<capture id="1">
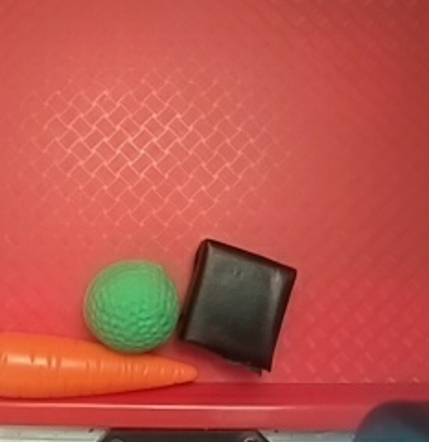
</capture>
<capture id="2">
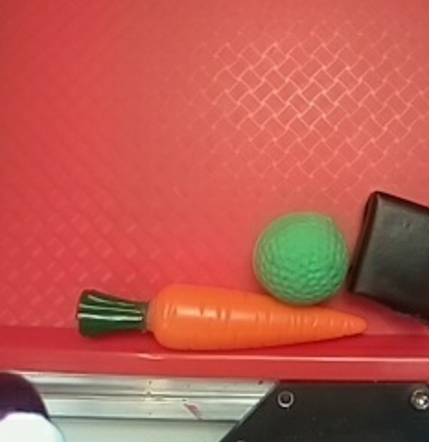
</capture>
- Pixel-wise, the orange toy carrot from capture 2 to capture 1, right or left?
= left
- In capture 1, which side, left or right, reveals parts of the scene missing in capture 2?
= right
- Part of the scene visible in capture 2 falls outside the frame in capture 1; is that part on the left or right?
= left
